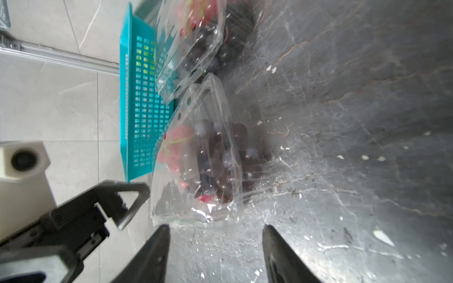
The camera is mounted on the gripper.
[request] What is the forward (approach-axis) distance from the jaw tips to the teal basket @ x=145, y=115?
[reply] ~0.267 metres
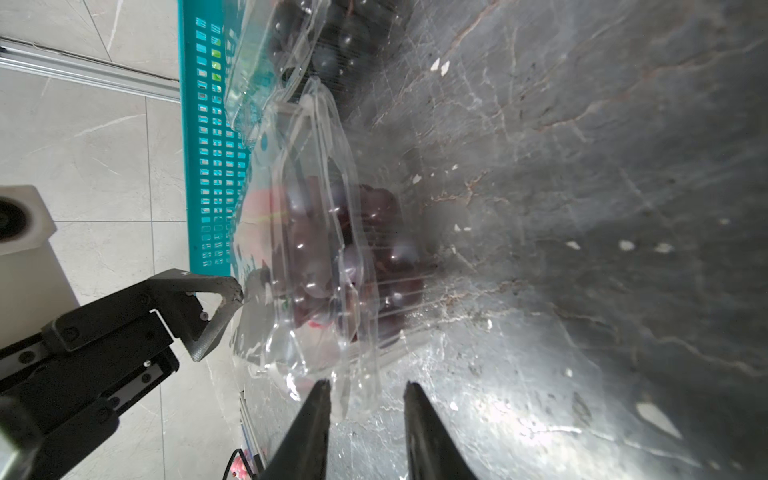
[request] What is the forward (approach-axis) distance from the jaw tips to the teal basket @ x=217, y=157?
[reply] ~0.253 metres
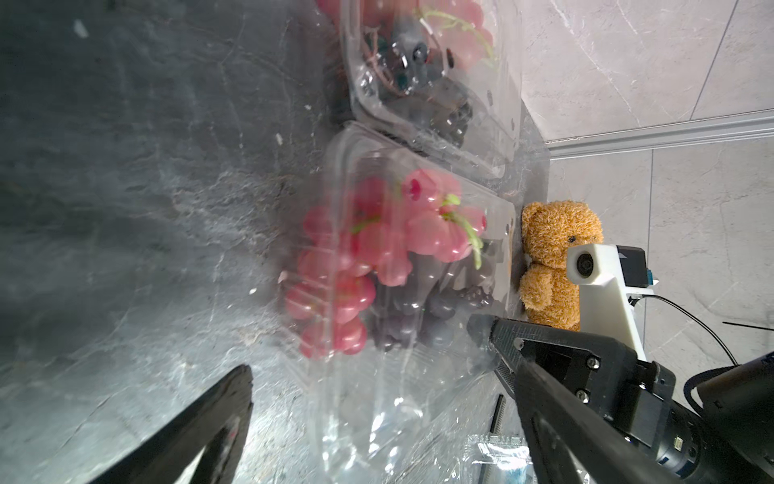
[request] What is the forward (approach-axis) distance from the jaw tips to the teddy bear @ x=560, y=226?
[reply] ~0.330 metres
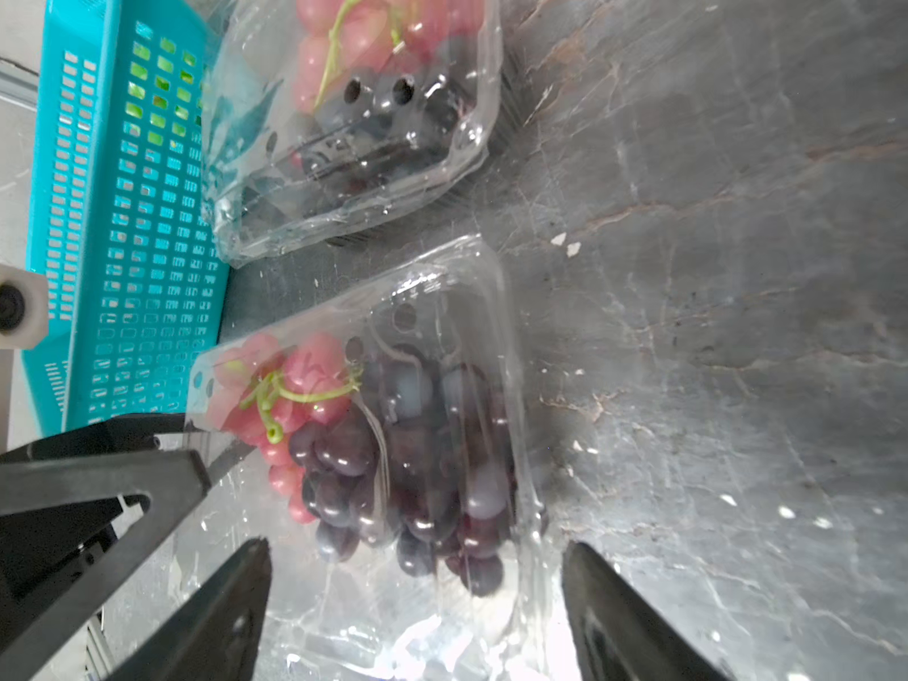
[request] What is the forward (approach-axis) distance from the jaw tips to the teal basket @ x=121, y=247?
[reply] ~0.186 metres
